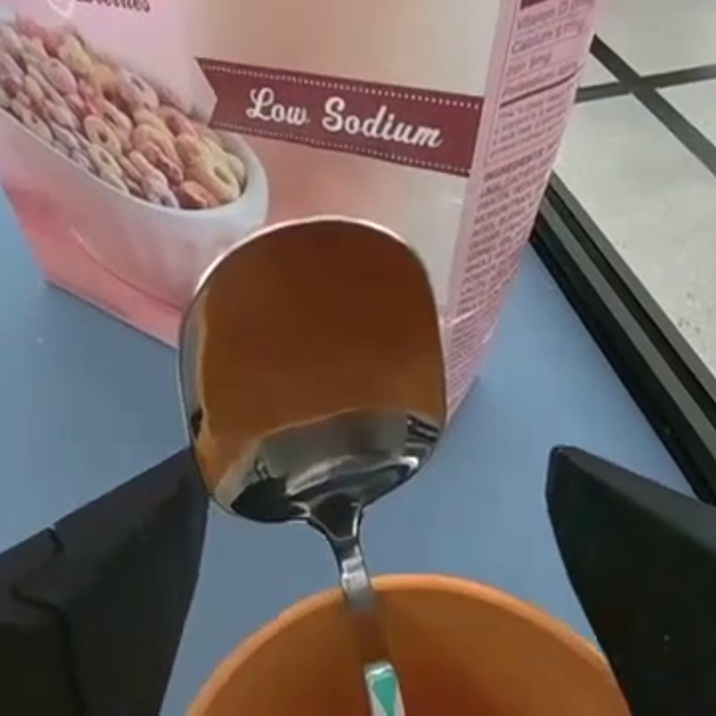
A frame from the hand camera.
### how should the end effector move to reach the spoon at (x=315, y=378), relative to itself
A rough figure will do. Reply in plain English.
0 inches left, 1 inch up and 1 inch back from the fingertips.

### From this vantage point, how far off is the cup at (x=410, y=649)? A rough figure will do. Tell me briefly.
4 inches.

